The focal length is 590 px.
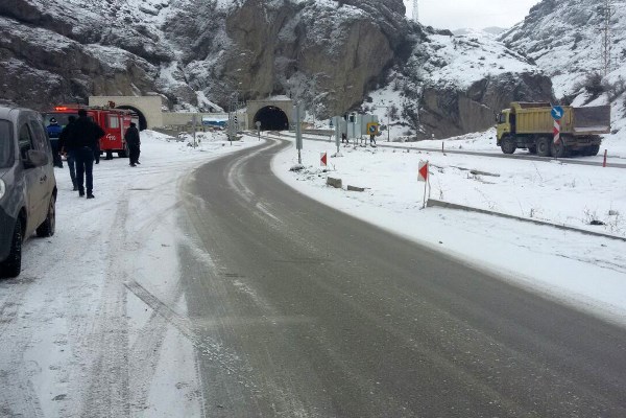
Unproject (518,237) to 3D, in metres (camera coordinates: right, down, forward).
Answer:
(3.30, 0.46, 9.49)

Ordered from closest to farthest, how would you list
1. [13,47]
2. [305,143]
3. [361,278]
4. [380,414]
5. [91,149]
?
[380,414] < [361,278] < [91,149] < [305,143] < [13,47]

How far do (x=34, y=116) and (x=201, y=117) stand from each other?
67.1 metres

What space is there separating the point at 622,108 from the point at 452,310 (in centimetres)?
4734

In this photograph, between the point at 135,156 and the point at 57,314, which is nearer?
the point at 57,314

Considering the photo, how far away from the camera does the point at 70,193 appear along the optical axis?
14039mm

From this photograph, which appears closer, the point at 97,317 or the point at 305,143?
the point at 97,317

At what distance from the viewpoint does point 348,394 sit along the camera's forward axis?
3.99 meters

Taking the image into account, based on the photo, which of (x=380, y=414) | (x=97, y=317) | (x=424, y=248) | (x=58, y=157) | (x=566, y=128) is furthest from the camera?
(x=566, y=128)

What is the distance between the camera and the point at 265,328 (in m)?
5.24

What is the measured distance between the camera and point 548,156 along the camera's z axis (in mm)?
30203

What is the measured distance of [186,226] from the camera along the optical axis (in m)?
10.2

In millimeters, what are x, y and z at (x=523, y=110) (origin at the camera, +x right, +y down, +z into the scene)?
(11491, -5389, 32188)

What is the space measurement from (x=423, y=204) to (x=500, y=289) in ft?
20.1

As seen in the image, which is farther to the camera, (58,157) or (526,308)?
(58,157)

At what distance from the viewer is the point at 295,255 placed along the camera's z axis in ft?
26.9

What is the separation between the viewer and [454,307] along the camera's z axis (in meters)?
5.98

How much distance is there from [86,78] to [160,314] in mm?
68831

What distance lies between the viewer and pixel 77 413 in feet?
11.9

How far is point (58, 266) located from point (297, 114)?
1708 centimetres

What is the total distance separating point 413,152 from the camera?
34.0 metres

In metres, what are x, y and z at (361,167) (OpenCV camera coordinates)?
(1.90, -1.62, 23.08)

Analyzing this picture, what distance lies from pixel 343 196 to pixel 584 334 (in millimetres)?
9870
